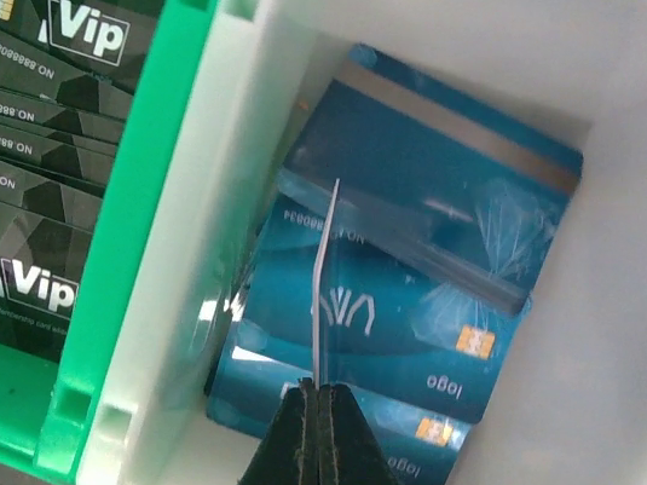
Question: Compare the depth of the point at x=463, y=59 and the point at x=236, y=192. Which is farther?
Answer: the point at x=463, y=59

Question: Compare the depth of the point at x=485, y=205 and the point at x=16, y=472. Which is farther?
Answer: the point at x=16, y=472

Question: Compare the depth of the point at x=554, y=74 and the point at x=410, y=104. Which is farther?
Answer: the point at x=410, y=104

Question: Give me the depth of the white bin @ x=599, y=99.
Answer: roughly 140mm

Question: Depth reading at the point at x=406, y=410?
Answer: roughly 157mm

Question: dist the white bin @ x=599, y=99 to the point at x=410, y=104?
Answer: roughly 54mm

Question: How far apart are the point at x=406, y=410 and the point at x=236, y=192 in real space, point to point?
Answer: roughly 95mm

